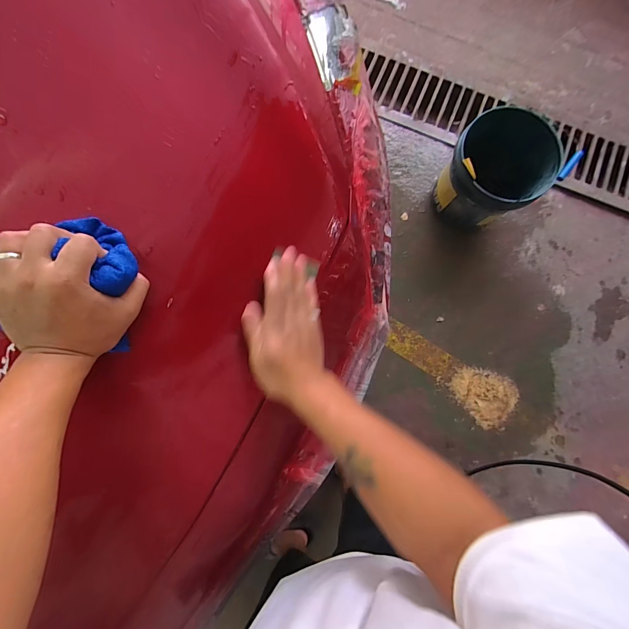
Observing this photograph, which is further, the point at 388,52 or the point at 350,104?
the point at 388,52

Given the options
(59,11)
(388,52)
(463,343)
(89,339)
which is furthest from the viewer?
(388,52)

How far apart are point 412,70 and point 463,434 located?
5.274 feet

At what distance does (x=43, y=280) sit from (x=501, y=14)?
2195 millimetres

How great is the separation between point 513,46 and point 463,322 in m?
1.36

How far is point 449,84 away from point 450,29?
311 mm

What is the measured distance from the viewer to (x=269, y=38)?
1.350 ft

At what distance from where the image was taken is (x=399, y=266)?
4.426 ft

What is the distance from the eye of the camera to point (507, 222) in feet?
4.49

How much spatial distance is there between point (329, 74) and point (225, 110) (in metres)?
0.20

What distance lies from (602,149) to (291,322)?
190.3cm

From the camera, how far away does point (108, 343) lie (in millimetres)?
338

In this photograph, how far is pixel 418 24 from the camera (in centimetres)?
153.4

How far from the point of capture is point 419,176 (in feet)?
4.52

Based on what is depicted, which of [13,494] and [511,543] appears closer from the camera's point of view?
[13,494]

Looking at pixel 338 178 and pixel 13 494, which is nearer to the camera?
pixel 13 494

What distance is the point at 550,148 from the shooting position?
1.06 m

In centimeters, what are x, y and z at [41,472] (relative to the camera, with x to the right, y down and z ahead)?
(-20.2, 11.7, 23.9)

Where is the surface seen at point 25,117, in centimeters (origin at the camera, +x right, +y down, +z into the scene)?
(-30.4, -20.7, 34.0)

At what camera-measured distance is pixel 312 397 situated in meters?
0.37

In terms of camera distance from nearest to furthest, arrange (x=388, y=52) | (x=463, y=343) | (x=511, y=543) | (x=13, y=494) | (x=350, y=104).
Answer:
1. (x=13, y=494)
2. (x=511, y=543)
3. (x=350, y=104)
4. (x=463, y=343)
5. (x=388, y=52)

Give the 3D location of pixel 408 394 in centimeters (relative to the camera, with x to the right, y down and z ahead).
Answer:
(37.1, 31.8, 127.9)

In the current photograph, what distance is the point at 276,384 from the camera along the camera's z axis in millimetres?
384
